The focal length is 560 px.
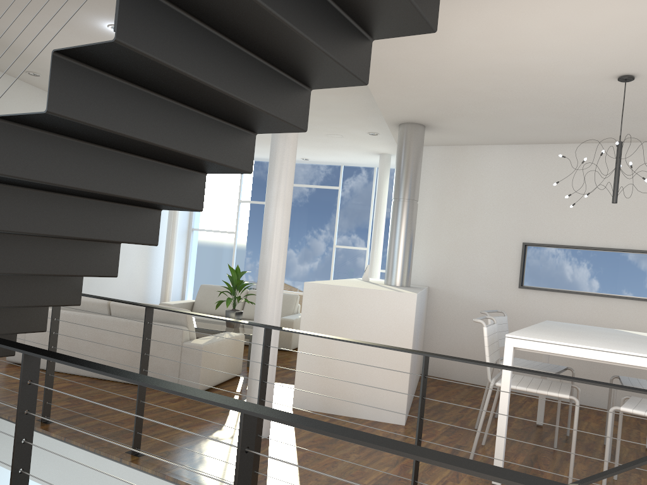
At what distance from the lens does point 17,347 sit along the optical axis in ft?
4.67

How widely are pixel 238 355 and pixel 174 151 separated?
2766 mm

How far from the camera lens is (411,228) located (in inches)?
183

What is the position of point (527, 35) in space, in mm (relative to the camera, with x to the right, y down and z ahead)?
(1004, -1092, 2753)

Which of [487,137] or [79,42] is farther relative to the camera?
[487,137]

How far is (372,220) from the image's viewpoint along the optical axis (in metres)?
8.13

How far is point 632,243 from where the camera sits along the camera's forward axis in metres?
4.55

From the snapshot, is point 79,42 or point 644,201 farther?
point 644,201

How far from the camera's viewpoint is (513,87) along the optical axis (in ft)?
11.6

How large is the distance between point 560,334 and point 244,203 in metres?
6.26

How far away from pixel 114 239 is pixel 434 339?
366 centimetres

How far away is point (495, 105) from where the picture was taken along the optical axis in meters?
3.93

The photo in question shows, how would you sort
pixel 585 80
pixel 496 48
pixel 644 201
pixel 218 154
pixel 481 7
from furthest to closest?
pixel 644 201
pixel 585 80
pixel 496 48
pixel 481 7
pixel 218 154

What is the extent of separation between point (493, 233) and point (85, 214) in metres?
3.82

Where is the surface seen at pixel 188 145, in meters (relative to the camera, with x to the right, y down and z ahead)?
(-0.47, -0.39, 1.97)

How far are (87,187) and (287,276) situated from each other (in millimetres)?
6515

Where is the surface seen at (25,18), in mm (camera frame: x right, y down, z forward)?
(-1968, -1576, 3700)

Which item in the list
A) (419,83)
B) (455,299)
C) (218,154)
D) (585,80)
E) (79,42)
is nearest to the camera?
(218,154)

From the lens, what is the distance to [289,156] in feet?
10.1

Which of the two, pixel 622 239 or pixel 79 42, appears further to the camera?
pixel 622 239

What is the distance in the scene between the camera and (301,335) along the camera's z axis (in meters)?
3.73

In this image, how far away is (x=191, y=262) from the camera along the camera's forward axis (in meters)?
8.76

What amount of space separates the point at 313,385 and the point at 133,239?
5.77 feet
